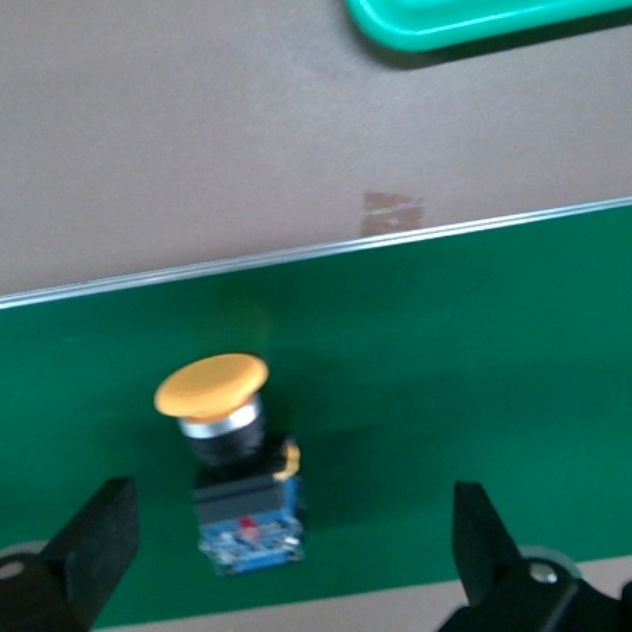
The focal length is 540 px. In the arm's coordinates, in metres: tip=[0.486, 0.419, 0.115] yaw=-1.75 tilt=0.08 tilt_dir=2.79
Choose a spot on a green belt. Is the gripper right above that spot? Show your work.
Green belt: at (555, 382)
Going straight down, the gripper lands at: (308, 426)
Offset right in the image ≈ 0.097 m
Offset up in the image ≈ 0.018 m
Image right, in the arm's axes = (cos(yaw), sin(yaw)) = (cos(-1.75), sin(-1.75)) = (-0.178, -0.984)
Image up, in the arm's axes = (-sin(yaw), cos(yaw)) = (0.984, -0.178)
Move = offset right · image right + offset up · image up = 0.097 · (-0.178, -0.984) + 0.018 · (0.984, -0.178) = (0.000, -0.099) m
Target = tip + move = (0.486, 0.419) + (0.000, -0.099) = (0.486, 0.320) m
Length of the move = √(0.000² + (-0.099)²) = 0.099 m
Lined up (within 0.02 m)? 0.099 ≥ 0.02, so no
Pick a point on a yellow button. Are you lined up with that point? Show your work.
Yellow button: at (230, 456)
Going straight down, the gripper lands at: (308, 426)
Offset right in the image ≈ -0.025 m
Offset up in the image ≈ 0.003 m
Image right, in the arm's axes = (cos(yaw), sin(yaw)) = (cos(-1.75), sin(-1.75)) = (-0.178, -0.984)
Image up, in the arm's axes = (-sin(yaw), cos(yaw)) = (0.984, -0.178)
Move = offset right · image right + offset up · image up = -0.025 · (-0.178, -0.984) + 0.003 · (0.984, -0.178) = (0.007, 0.024) m
Target = tip + move = (0.486, 0.419) + (0.007, 0.024) = (0.493, 0.443) m
Length of the move = √(0.007² + 0.024²) = 0.025 m
Lined up (within 0.02 m)? 0.025 ≥ 0.02, so no
